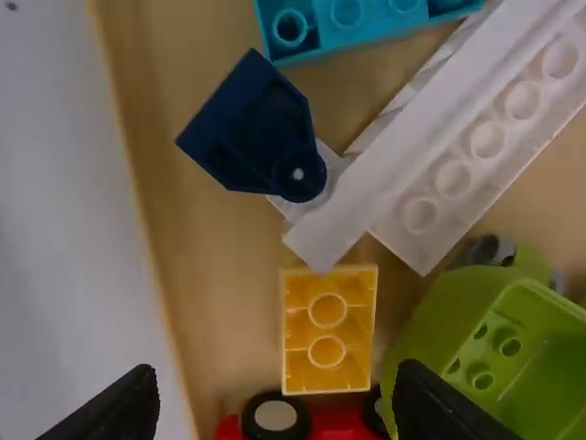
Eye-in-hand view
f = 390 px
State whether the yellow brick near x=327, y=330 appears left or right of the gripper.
right
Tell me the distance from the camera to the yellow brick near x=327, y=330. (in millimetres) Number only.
139
